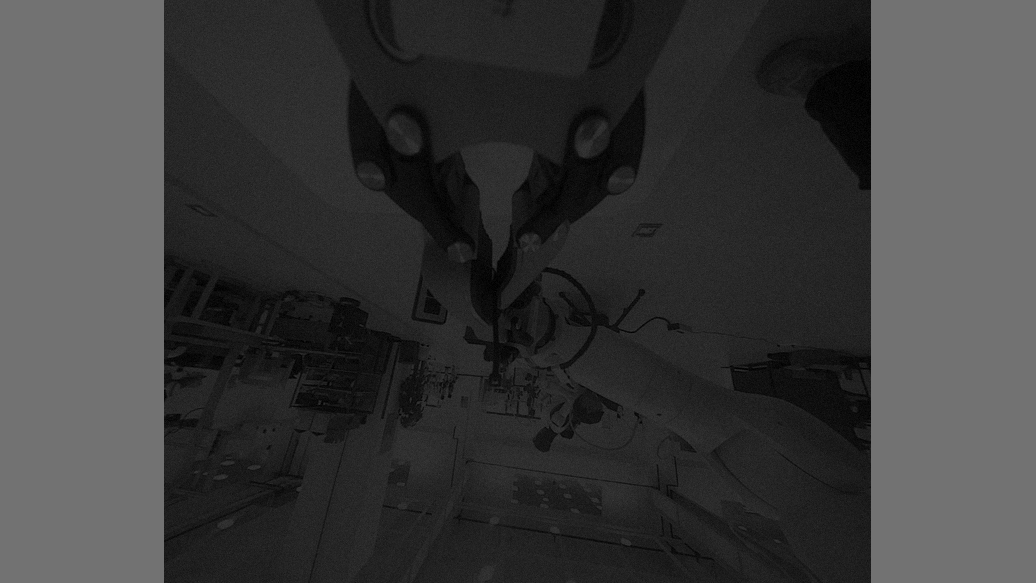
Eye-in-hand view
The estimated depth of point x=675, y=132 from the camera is 0.30 metres.
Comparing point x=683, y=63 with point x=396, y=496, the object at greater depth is point x=396, y=496.
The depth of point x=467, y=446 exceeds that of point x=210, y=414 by 3.63 metres.
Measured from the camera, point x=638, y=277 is 1.98 metres away.
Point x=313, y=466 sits 4.21 metres from the camera.
